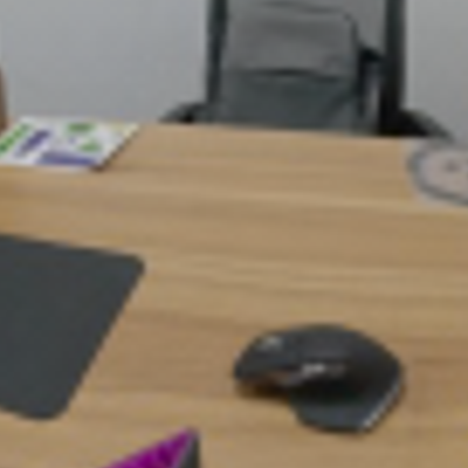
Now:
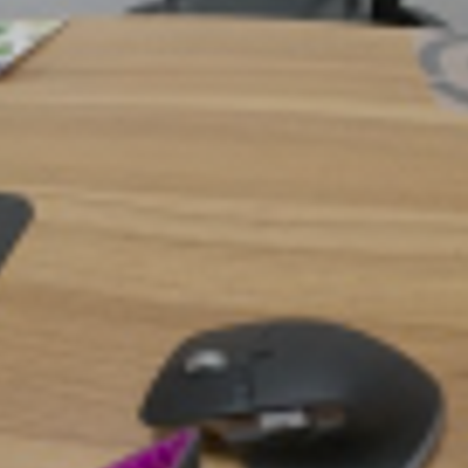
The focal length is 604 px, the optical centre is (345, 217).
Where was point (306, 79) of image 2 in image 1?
[324, 180]
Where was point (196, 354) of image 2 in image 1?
[264, 340]
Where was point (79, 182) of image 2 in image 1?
[173, 247]
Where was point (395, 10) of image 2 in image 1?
[397, 113]
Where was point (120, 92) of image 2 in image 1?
[192, 186]
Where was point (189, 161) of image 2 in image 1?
[247, 236]
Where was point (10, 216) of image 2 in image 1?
[128, 268]
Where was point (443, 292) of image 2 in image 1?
[410, 317]
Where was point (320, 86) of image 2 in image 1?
[334, 185]
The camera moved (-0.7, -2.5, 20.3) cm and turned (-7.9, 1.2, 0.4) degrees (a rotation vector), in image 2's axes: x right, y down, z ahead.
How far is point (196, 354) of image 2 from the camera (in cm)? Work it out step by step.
In image 1: (264, 340)
Lens distortion: too large to triangulate
Depth ≈ 23.5 cm
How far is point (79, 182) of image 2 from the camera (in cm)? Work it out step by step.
In image 1: (173, 247)
Lens distortion: too large to triangulate
Depth ≈ 36.3 cm
